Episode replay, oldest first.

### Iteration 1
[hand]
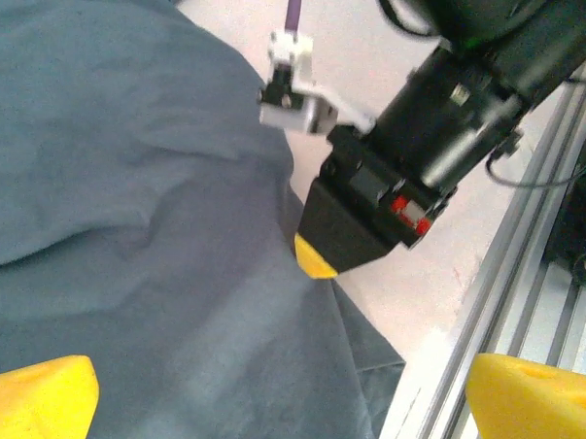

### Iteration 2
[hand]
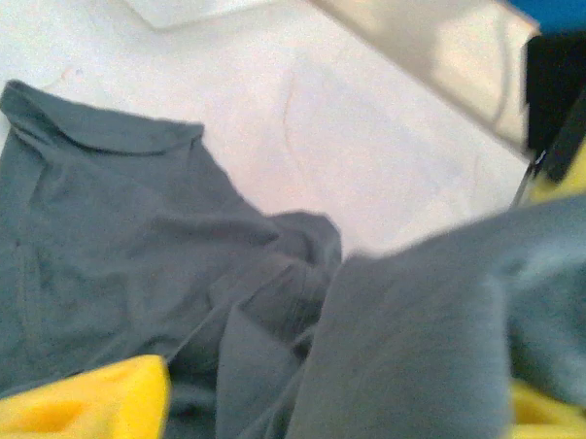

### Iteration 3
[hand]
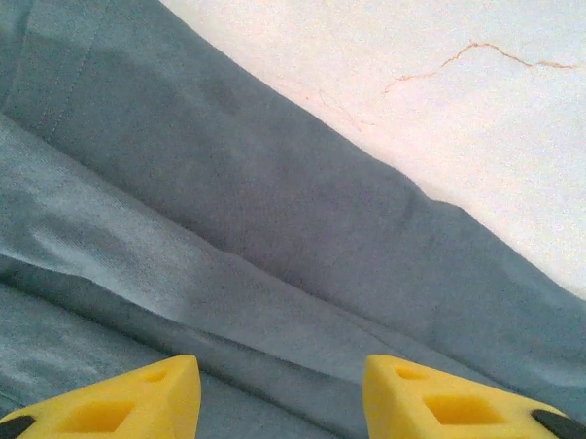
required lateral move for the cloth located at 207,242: left
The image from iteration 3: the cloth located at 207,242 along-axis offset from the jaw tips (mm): 83
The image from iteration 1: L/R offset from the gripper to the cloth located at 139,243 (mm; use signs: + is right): -107
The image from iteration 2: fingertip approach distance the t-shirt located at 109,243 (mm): 209
